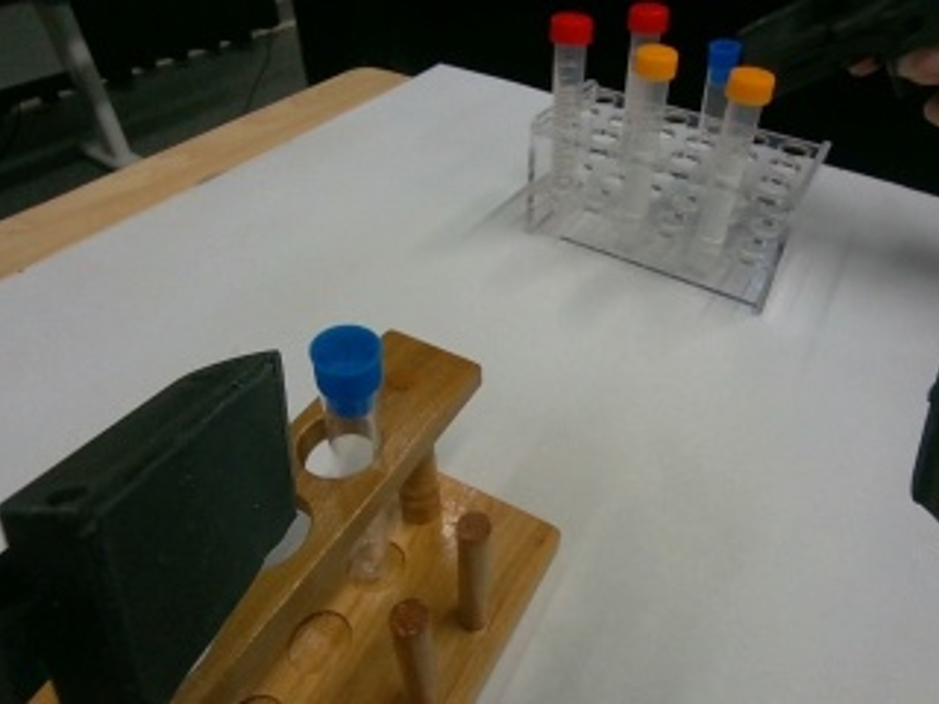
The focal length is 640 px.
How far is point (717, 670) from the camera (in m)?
0.217
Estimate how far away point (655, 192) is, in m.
0.362
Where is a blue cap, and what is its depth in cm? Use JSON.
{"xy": [347, 347], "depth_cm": 14.8}
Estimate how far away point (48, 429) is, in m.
0.274
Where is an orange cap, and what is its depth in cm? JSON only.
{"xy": [752, 80], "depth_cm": 29.6}
